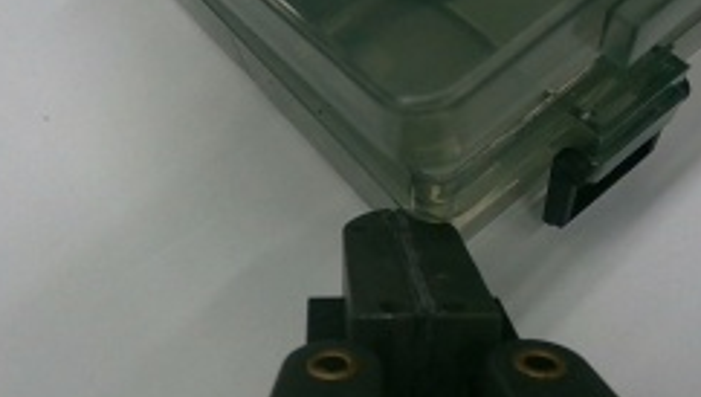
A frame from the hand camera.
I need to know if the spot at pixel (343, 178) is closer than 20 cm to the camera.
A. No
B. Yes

B.

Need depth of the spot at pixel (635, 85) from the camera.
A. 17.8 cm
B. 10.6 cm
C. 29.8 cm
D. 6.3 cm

B.

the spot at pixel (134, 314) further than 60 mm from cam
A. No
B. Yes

B.

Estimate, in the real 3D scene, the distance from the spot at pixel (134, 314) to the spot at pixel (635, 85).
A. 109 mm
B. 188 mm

A.

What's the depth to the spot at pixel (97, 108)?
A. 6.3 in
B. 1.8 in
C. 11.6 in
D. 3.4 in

A.

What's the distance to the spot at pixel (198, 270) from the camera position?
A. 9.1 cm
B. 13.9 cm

B.

